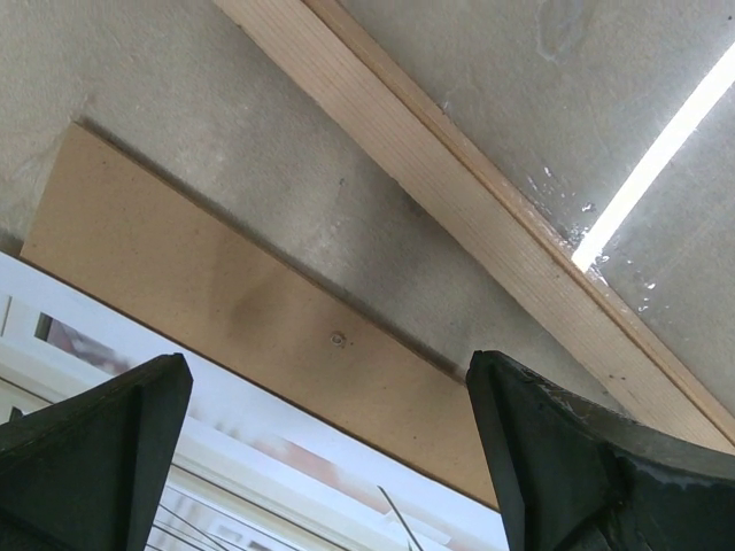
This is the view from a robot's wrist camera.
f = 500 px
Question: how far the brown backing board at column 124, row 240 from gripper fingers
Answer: 8.0 cm.

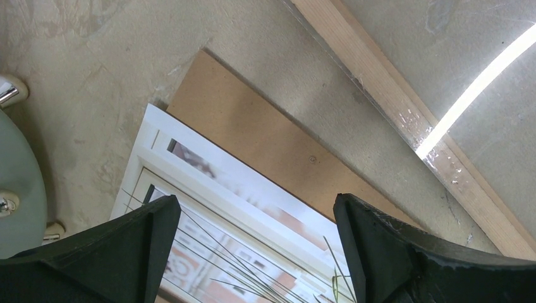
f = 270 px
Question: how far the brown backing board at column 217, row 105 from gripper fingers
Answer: 8.1 cm.

